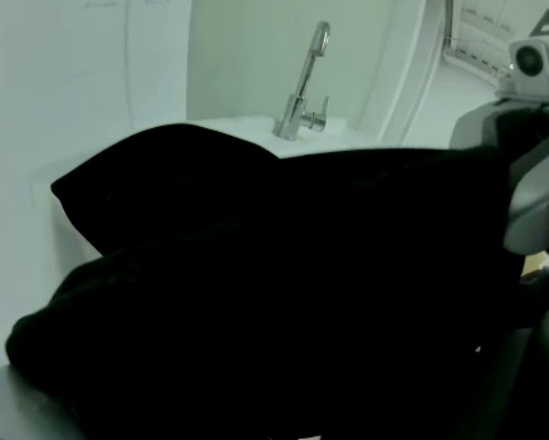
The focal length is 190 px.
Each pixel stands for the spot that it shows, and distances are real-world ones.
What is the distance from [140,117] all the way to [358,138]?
80.5cm

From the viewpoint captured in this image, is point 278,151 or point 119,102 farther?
point 278,151

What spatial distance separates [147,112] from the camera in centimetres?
23.0

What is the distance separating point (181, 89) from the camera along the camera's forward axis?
253 mm

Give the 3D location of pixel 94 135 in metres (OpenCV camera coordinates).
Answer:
(-0.246, -0.127, 0.183)

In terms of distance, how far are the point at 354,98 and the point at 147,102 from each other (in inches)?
48.25

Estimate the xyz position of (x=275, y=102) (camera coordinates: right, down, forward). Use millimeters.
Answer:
(17, -411, 616)

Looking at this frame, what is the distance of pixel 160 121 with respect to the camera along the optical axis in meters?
0.255

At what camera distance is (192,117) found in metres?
0.422

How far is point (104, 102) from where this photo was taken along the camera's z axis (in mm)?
173

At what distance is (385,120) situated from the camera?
123.1 cm

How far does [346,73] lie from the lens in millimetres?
863

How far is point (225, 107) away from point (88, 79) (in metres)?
0.379

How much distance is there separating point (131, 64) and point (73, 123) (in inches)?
4.50

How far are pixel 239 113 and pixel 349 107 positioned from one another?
2.827 feet

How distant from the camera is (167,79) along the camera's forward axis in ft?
0.741

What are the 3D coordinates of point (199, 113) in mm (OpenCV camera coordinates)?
(-184, -279, 430)

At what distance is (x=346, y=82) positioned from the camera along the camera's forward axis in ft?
2.969

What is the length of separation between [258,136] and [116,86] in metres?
0.292
